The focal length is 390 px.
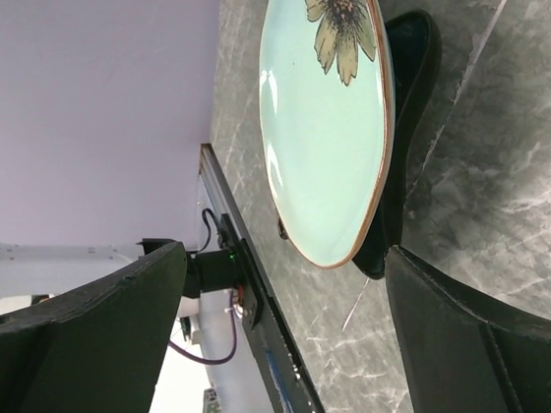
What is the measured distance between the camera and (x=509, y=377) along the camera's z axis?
59mm

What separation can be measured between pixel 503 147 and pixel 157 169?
0.722 m

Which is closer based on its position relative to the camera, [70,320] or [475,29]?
[70,320]

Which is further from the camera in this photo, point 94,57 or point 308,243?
point 94,57

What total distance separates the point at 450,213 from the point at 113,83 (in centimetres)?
62.6

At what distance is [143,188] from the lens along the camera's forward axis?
0.830 m

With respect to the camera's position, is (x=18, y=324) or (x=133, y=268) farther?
(x=133, y=268)

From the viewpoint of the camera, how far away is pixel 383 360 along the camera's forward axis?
0.964 ft

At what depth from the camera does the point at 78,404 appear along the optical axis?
81 millimetres

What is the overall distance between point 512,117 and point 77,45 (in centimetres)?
64.6

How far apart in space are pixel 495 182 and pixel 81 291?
18.7 cm

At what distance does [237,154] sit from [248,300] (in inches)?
8.68

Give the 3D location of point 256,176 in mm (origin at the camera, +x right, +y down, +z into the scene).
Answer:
(-25, -41, 527)

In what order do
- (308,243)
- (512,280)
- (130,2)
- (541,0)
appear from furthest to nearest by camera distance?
1. (130,2)
2. (308,243)
3. (512,280)
4. (541,0)

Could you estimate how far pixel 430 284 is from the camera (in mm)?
98

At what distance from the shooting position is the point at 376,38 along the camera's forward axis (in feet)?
0.528

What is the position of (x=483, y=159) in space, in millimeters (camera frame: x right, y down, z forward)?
(108, -24, 195)

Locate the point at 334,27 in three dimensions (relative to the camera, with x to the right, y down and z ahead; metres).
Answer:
(0.034, -0.105, 0.224)

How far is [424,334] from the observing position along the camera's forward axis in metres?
0.100

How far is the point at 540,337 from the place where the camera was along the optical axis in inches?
2.30

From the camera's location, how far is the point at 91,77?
0.653m

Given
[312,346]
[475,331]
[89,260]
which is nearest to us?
[475,331]

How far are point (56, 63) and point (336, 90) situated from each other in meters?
0.570
